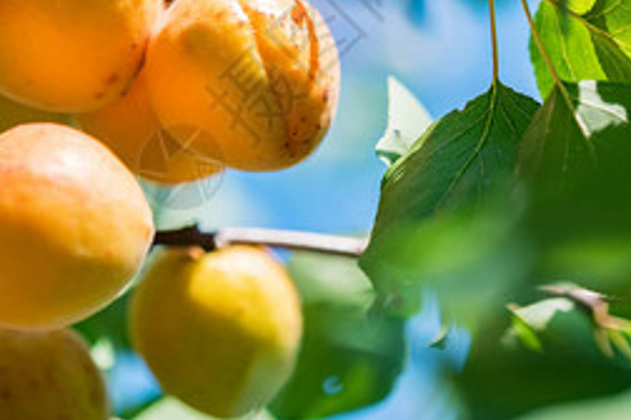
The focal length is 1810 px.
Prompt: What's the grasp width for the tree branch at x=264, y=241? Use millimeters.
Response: The real-world width of the tree branch at x=264, y=241 is close to 4mm.

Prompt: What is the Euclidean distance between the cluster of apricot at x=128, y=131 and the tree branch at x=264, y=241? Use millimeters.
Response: A straight line from the cluster of apricot at x=128, y=131 to the tree branch at x=264, y=241 would be 46mm long.

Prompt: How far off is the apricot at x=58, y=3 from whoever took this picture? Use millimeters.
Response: The distance from the camera to the apricot at x=58, y=3 is 380mm.

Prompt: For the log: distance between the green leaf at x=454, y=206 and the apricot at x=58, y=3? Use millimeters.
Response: The green leaf at x=454, y=206 and the apricot at x=58, y=3 are 95mm apart.

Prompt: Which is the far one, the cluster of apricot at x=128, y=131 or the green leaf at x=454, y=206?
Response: Of the pair the cluster of apricot at x=128, y=131 and the green leaf at x=454, y=206, the one farther out is the cluster of apricot.

